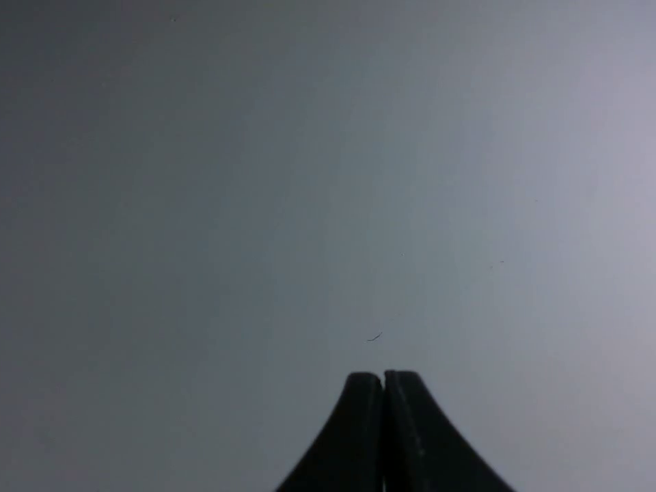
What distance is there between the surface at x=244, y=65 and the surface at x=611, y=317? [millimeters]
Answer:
approx 276 millimetres
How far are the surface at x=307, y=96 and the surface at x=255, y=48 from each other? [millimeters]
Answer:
Around 44 millimetres.
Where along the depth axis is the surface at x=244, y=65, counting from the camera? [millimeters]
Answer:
I'd say 388 millimetres.
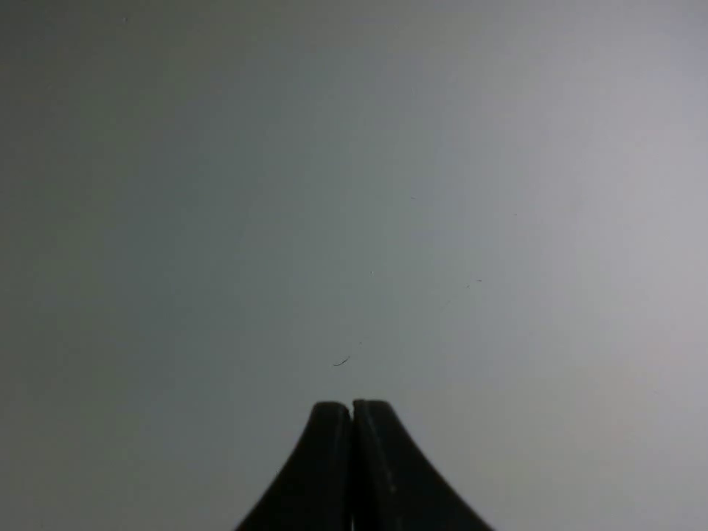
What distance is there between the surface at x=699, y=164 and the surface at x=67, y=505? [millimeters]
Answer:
approx 411 millimetres
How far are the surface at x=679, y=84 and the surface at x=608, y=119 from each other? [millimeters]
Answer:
Around 58 millimetres.
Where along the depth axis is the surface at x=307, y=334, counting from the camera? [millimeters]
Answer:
I'd say 360 millimetres.
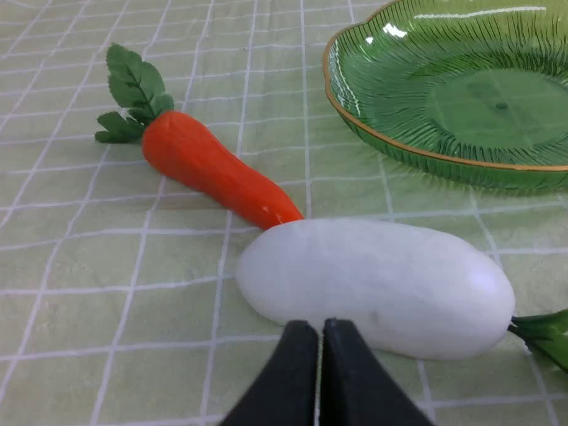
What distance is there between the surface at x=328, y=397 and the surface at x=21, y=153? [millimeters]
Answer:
approx 385 millimetres
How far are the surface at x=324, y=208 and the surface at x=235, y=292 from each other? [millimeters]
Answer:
Around 78 millimetres.
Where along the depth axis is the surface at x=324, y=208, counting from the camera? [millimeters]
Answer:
I'd say 332 millimetres.
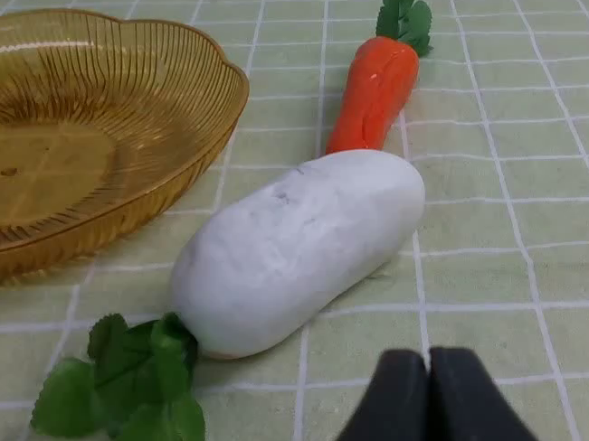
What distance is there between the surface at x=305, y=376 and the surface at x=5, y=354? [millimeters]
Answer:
approx 120 millimetres
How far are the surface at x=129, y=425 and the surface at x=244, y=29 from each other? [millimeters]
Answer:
Around 381 millimetres.
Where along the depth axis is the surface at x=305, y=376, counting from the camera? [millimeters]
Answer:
I'd say 312 millimetres.
